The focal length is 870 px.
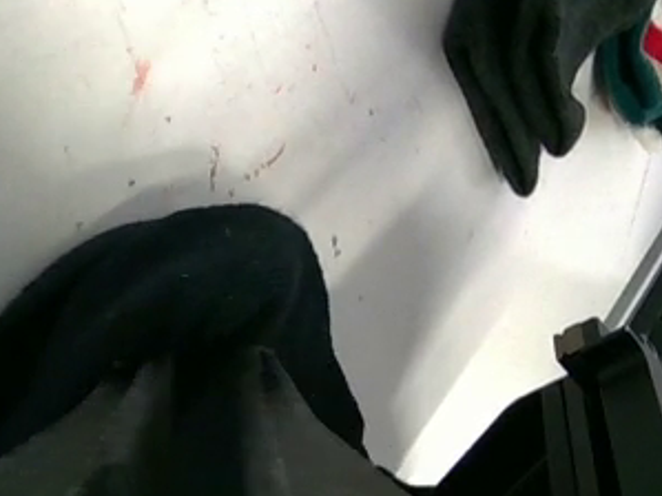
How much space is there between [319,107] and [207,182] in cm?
3.8

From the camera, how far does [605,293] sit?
0.416 m

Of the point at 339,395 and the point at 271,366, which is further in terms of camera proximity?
the point at 339,395

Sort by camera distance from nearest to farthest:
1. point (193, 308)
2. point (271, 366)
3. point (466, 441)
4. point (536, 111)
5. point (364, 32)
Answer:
1. point (271, 366)
2. point (193, 308)
3. point (364, 32)
4. point (536, 111)
5. point (466, 441)

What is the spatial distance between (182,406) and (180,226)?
0.107 feet

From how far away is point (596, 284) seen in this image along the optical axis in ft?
1.320

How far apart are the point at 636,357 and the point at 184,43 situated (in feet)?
0.346

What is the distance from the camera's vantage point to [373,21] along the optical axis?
0.202 meters

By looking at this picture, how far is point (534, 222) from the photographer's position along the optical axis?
1.044ft

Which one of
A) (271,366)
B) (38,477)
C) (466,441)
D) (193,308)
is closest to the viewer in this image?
(38,477)

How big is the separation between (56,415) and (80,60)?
5.7cm

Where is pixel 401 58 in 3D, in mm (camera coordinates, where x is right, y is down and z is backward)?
(17, -46, -216)

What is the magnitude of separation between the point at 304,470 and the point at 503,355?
247 millimetres

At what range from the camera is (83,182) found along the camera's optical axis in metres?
0.142

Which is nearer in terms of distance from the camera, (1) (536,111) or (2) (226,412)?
(2) (226,412)

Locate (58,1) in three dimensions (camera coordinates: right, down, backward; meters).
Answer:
(-0.042, -0.038, -0.129)

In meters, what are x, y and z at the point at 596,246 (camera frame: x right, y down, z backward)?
(0.114, 0.000, -0.387)

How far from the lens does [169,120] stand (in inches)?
6.13

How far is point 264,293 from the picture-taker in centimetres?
17.2

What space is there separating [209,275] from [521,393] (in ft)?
0.745

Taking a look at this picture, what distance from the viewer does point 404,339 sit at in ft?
0.841

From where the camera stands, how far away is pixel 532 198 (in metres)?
0.310

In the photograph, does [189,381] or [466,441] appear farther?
[466,441]
